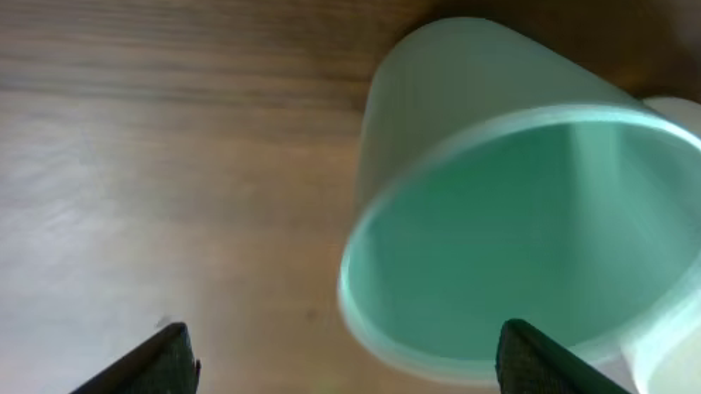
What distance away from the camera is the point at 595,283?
0.119 metres

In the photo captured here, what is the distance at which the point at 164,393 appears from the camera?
8.1 centimetres

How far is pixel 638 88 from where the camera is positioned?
160mm

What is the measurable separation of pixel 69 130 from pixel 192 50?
62mm

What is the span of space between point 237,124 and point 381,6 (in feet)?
0.222

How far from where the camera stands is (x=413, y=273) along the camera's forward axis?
12.8 centimetres

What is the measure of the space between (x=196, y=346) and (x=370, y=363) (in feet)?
0.323

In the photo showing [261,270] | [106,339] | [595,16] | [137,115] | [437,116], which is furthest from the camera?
[106,339]

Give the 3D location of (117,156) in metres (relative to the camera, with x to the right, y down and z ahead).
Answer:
(-0.092, -0.016, 0.180)

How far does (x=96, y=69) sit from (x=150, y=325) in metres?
0.145

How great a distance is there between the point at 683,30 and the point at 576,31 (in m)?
0.035

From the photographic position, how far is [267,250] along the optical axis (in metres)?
0.211

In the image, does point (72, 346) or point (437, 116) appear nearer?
point (437, 116)

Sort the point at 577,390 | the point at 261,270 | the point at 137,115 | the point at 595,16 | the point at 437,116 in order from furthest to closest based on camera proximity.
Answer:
the point at 261,270, the point at 137,115, the point at 595,16, the point at 437,116, the point at 577,390

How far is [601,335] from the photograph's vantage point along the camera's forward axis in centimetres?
11.1

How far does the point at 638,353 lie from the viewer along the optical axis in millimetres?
119

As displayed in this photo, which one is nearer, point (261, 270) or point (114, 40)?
point (114, 40)

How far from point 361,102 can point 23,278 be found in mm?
190

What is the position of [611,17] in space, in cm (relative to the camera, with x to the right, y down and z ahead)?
(8.4, -5.8, 14.5)

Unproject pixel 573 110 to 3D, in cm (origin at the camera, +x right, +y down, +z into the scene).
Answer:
(3.8, -1.5, 7.8)

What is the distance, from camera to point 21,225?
203 millimetres

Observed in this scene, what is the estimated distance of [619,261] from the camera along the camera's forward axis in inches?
4.59

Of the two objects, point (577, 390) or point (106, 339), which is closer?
point (577, 390)
